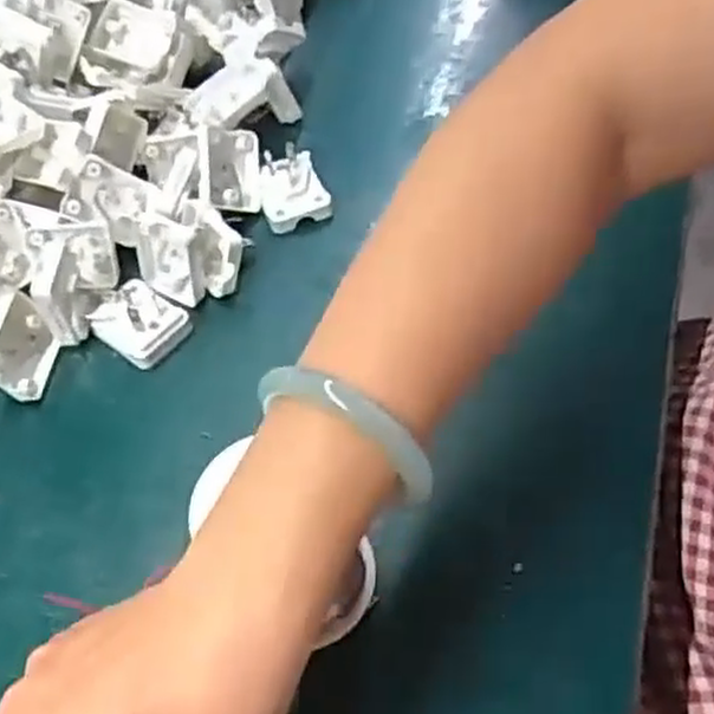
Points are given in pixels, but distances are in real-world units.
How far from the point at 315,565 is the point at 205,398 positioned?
0.639ft

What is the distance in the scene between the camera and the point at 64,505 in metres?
0.43

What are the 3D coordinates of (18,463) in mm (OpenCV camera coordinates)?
(-167, 53, 444)

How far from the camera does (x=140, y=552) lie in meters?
0.41

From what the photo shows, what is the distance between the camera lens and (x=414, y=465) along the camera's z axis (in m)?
0.30

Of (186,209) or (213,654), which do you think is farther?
(186,209)

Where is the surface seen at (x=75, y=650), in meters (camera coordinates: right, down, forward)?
(-0.088, 0.091, 0.283)

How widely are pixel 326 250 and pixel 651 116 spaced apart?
0.23 meters

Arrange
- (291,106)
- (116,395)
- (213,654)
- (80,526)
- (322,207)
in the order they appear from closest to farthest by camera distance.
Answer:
(213,654) → (80,526) → (116,395) → (322,207) → (291,106)

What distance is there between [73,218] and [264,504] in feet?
0.92

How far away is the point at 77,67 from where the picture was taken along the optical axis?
568 mm

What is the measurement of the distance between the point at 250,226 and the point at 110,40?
170 mm

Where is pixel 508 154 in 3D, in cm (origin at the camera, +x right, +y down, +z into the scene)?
(5.4, -7.2, 32.3)

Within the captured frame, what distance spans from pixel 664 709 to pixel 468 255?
9.93 inches

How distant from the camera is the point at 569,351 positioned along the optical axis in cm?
47.8

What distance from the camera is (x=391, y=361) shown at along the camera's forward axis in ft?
0.99

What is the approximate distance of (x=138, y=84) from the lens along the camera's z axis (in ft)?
1.79

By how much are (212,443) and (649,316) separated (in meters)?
0.23

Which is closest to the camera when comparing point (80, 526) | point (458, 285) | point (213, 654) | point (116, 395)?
point (213, 654)

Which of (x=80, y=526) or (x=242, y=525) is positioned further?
(x=80, y=526)

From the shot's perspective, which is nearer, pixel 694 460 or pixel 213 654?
pixel 213 654

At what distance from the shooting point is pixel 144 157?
534 millimetres

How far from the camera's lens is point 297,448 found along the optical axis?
0.945 ft
